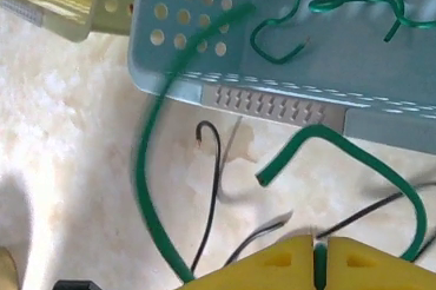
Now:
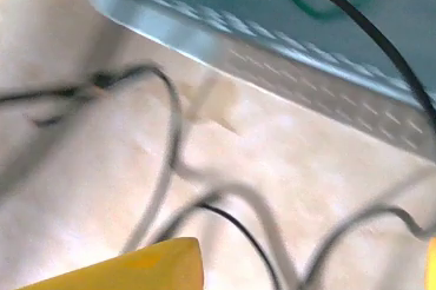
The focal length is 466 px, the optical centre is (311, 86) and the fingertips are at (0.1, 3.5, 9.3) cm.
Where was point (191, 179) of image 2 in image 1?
[231, 205]
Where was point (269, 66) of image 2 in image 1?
[238, 96]
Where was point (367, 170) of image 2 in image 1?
[348, 171]
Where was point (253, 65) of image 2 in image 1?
[232, 99]
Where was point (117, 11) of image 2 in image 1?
[155, 87]
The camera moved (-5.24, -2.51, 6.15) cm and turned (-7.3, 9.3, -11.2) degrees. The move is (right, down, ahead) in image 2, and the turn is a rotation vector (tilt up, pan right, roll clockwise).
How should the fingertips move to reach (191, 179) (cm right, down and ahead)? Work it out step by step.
In image 1: (231, 205)
Lens distortion: small
Corrected for the turn = (231, 205) rotated by (7.3, -9.3, 11.2) degrees = (137, 122)
Disparity in y = 122 - 179 = -57 px
Pixels from centre = 122 - 86 = 36 px
Depth = (focal length · move down - pixels from centre · move ahead) / disparity = (466 · (-2.51) - 36 · 6.15) / (-57) = (-1169.66 - 221.4) / (-57) = -1391.06 / (-57) = 24.4 cm
Right of the camera = (x - centre x) · depth / focal length = (191 - 311) · 24.4 / 466 = -6.3 cm
Down from the camera = (y - centre y) · depth / focal length = (179 - 86) · 24.4 / 466 = 4.9 cm
Offset = (right, down, depth) - fingertips = (-6.3, 4.9, 24.4) - (0.1, 3.5, 9.3) = (-6.4, 1.4, 15.1) cm
Is that point where the fingertips would close? no
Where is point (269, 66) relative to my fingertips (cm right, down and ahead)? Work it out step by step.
In image 1: (238, 96)
Lens distortion: small
Corrected for the turn = (238, 96) rotated by (7.3, -9.3, 11.2) degrees = (163, 13)
Disparity in x = 163 - 269 = -106 px
Pixels from centre = 163 - 311 = -148 px
Depth = (focal length · move right - pixels from centre · move ahead) / disparity = (466 · (-5.24) - (-148) · 6.15) / (-106) = (-2441.84 - (-910.2)) / (-106) = -1531.64 / (-106) = 14.4 cm
Right of the camera = (x - centre x) · depth / focal length = (269 - 311) · 14.4 / 466 = -1.3 cm
Down from the camera = (y - centre y) · depth / focal length = (66 - 86) · 14.4 / 466 = -0.6 cm
Offset = (right, down, depth) - fingertips = (-1.3, -0.6, 14.4) - (0.1, 3.5, 9.3) = (-1.4, -4.1, 5.1) cm
Is that point where the fingertips would close? no
